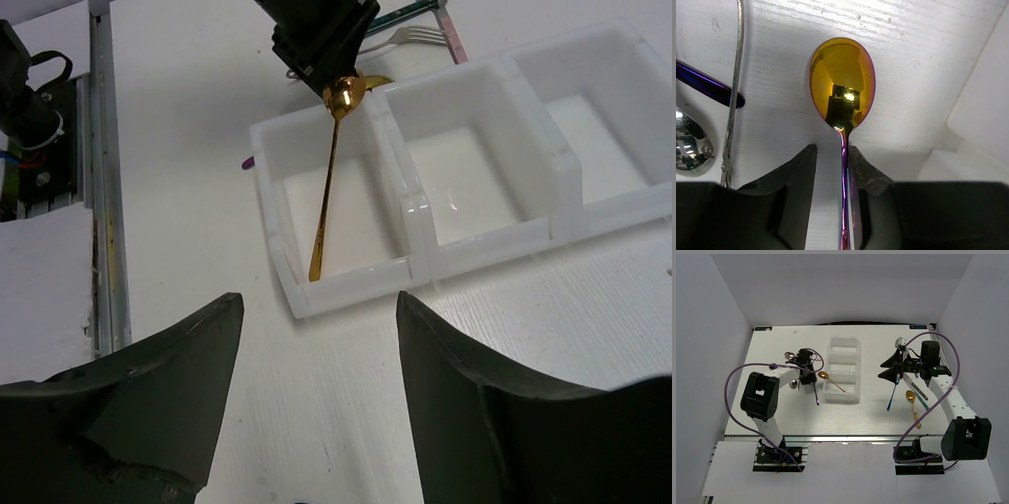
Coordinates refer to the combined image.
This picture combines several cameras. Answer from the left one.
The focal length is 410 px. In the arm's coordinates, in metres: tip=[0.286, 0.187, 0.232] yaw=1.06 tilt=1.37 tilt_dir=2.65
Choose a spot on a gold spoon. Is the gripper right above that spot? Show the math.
Gold spoon: at (327, 178)
Spot straight below the gripper: (364, 399)
Gap right in the image ≈ -0.028 m
Gap up in the image ≈ 0.206 m
Image right, in the arm's axes = (cos(yaw), sin(yaw)) = (cos(1.06), sin(1.06)) = (0.489, 0.872)
Image up, in the arm's axes = (-sin(yaw), cos(yaw)) = (-0.872, 0.489)
Move = gap right × image right + gap up × image up = -0.028 × (0.489, 0.872) + 0.206 × (-0.872, 0.489) = (-0.193, 0.076) m
Target = tip + move = (0.286, 0.187) + (-0.193, 0.076) = (0.093, 0.263) m
Length of the move = √((-0.193)² + 0.076²) = 0.207 m
Lined up (within 0.02 m)? 0.207 ≥ 0.02, so no
